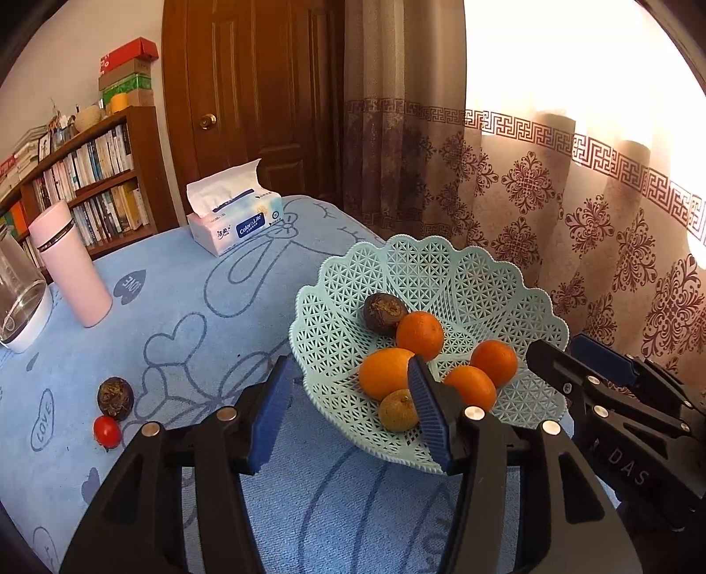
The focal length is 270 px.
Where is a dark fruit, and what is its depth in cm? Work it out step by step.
Pixel: (383, 309)
Opposite edges: (371, 330), (393, 295)
Span in pixels = sqrt((393 - 371)**2 + (330 - 295)**2) = 41 px
True span ~ 3.6 cm
Depth = focal length * true span / span in pixels = 270 * 3.6 / 41 = 23.7 cm
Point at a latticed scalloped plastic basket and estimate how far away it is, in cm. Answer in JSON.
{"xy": [479, 297], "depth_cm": 24.3}
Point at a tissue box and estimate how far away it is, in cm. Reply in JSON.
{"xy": [241, 214], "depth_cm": 34.0}
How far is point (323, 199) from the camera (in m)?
1.245
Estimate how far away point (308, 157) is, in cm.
111.2
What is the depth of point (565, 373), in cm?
9.4
